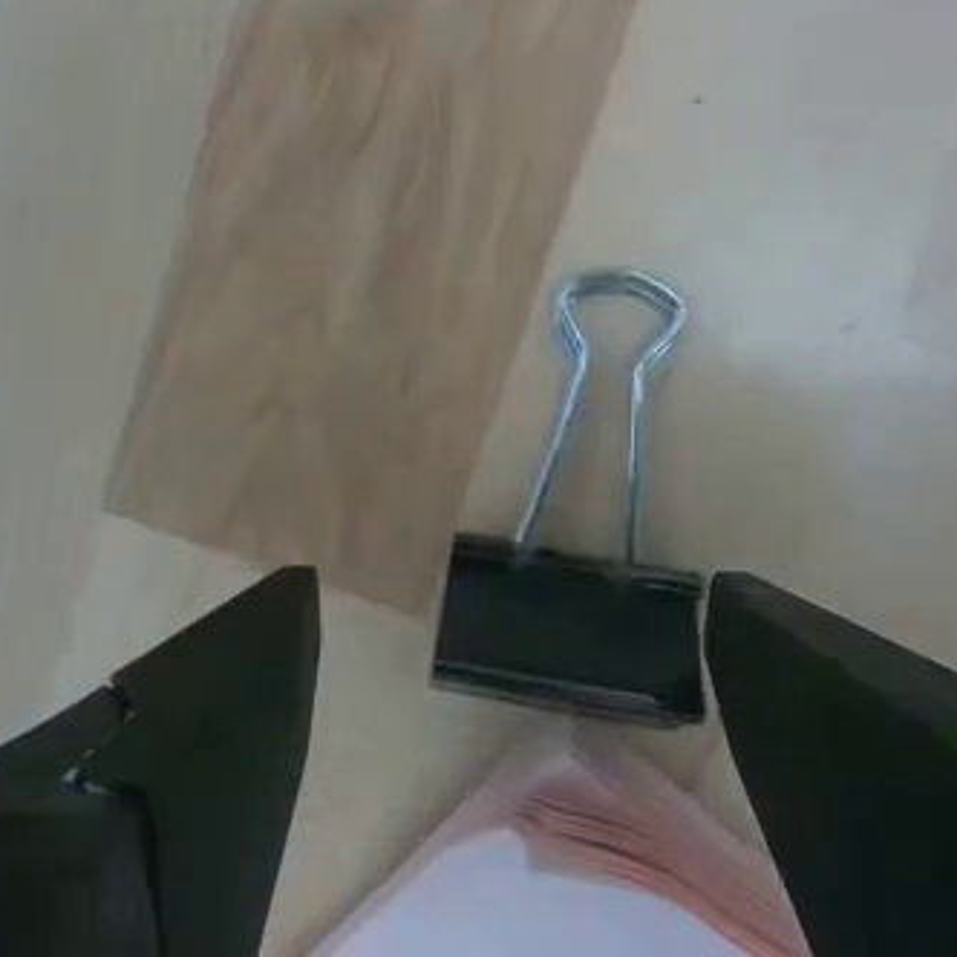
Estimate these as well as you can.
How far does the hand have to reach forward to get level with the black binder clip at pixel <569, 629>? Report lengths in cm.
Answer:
1cm
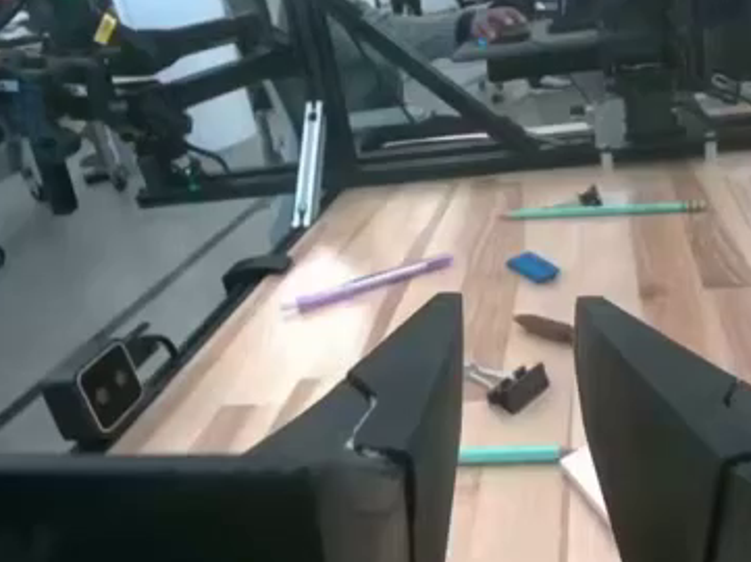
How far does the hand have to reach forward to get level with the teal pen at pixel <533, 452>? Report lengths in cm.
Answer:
18cm
